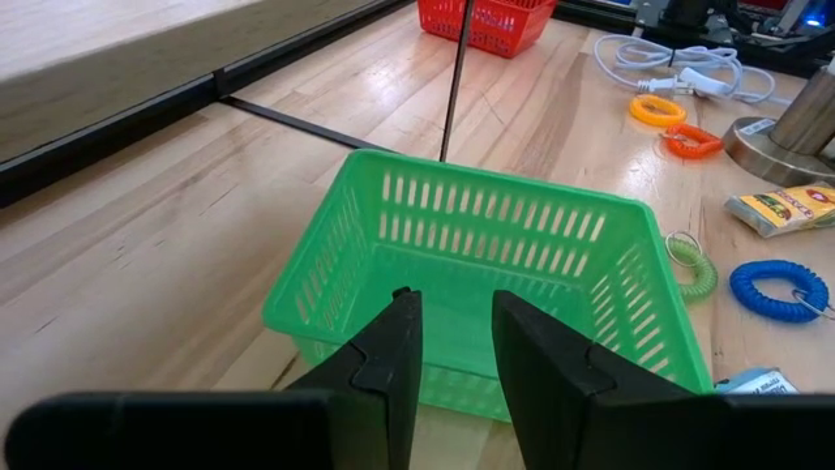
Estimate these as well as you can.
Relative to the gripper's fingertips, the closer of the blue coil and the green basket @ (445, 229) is the green basket.
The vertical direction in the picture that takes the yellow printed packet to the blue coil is down.
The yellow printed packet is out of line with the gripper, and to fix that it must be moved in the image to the left.
